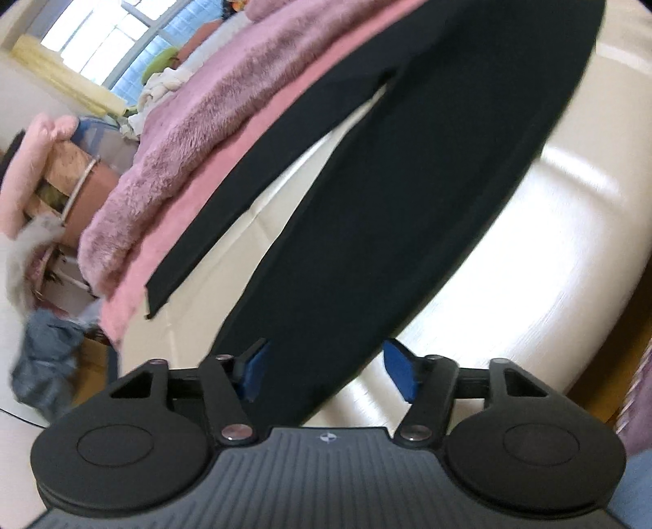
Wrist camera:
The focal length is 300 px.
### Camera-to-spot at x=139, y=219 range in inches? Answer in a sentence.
It's 18.8 inches away.

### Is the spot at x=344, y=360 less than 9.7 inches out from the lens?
yes

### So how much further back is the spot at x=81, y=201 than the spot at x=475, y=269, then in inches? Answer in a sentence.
My estimate is 46.8 inches.

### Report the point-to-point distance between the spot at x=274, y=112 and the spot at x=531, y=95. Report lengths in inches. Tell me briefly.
~15.7 inches

